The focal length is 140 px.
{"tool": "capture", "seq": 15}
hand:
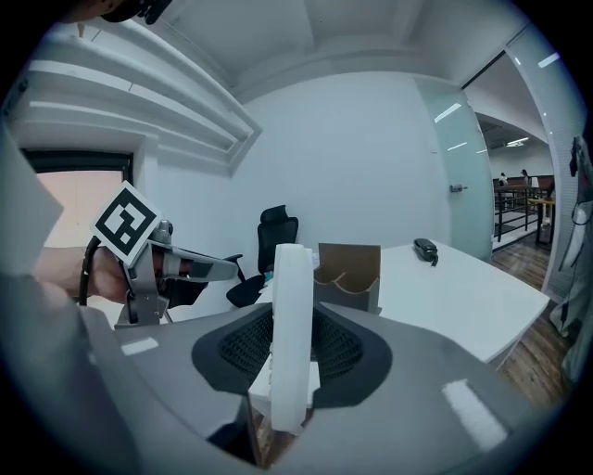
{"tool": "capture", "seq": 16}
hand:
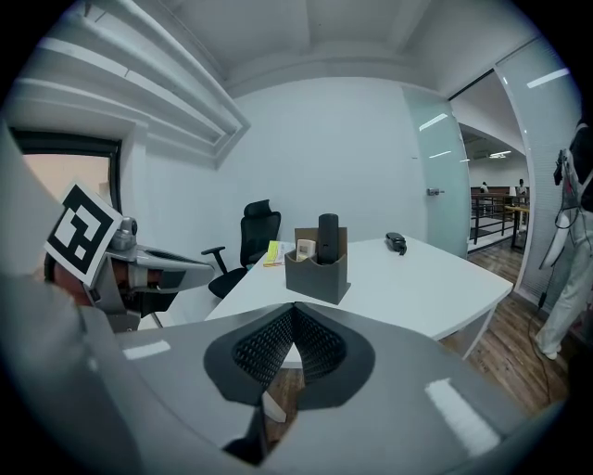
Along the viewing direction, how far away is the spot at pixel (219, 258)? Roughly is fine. approximately 122 cm
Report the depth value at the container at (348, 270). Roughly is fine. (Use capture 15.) approximately 29 cm
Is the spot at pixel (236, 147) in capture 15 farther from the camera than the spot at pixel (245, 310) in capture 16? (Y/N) Y
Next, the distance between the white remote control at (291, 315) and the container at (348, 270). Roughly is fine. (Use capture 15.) approximately 24 cm
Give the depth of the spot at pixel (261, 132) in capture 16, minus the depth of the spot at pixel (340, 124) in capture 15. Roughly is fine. 18 cm
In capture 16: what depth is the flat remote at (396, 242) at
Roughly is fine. approximately 49 cm
